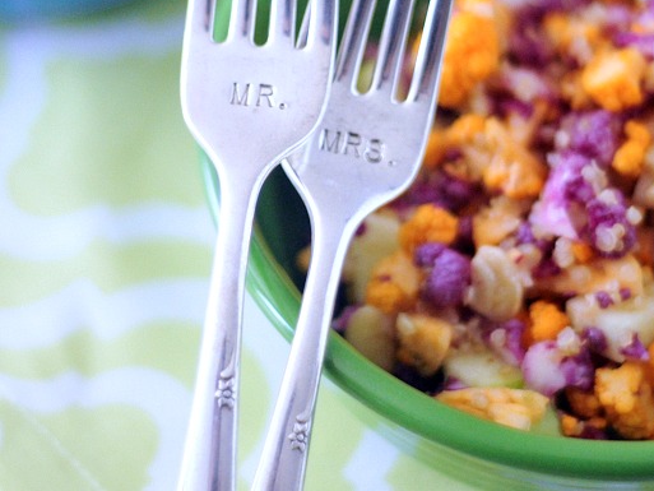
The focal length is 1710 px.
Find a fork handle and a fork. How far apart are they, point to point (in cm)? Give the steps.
Fork handle: pixel (221, 350), depth ≈ 27.1 cm
Fork: pixel (250, 89), depth ≈ 29.0 cm
Difference across the image ≈ 4.2 cm
Depth difference = 29.0 − 27.1 = 1.9 cm
Total distance = √(difference across the image² + depth difference²) = √(4.2² + 1.9²) = 4.6 cm
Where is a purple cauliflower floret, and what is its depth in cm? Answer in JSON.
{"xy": [562, 195], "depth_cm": 30.6}
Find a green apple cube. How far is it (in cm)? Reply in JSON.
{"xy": [632, 314], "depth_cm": 29.9}
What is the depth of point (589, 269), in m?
0.30
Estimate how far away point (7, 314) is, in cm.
33.9
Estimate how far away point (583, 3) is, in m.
0.35
